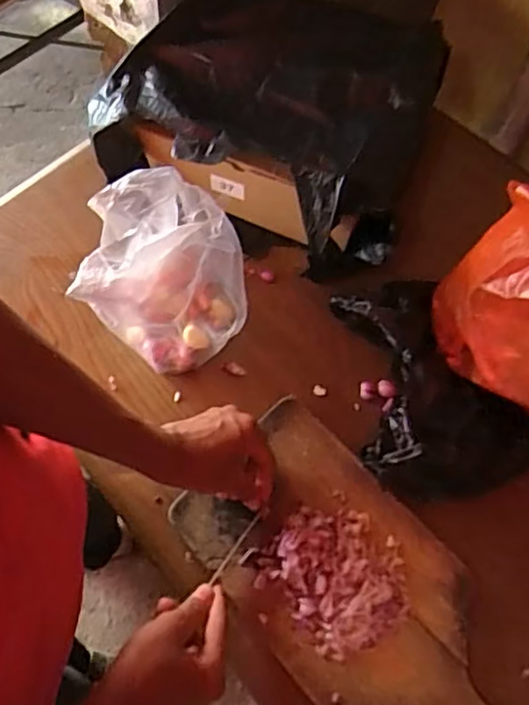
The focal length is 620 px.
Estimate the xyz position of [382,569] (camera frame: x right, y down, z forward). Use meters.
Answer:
(0.095, 0.179, 0.601)

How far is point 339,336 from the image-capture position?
0.688 meters

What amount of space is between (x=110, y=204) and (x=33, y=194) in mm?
280

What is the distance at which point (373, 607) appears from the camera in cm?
58.9

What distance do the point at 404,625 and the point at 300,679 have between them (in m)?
0.098

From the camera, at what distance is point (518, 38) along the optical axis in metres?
0.794

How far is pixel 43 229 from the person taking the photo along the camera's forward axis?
70.4 centimetres

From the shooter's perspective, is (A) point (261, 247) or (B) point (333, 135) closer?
(B) point (333, 135)

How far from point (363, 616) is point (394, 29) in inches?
22.96

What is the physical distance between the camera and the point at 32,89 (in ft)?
5.241

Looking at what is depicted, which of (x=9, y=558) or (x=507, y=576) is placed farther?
(x=507, y=576)

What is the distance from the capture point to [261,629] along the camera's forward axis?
0.587m

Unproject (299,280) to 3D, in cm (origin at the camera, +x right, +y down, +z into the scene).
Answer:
(3.6, -8.5, 70.4)

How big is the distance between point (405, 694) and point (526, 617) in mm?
130

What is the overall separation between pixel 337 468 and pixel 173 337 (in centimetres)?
19.8

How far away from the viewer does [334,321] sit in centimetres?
69.0

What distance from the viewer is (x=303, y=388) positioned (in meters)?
0.663

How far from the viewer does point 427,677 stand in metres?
0.584

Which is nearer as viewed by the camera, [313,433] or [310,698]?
[310,698]

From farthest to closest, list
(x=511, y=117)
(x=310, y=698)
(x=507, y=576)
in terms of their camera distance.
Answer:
(x=511, y=117) > (x=507, y=576) > (x=310, y=698)

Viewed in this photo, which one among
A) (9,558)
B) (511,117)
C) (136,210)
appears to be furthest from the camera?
(511,117)

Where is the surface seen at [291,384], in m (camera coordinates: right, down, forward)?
(0.024, 0.027, 0.664)

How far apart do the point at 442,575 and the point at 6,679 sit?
0.382 m
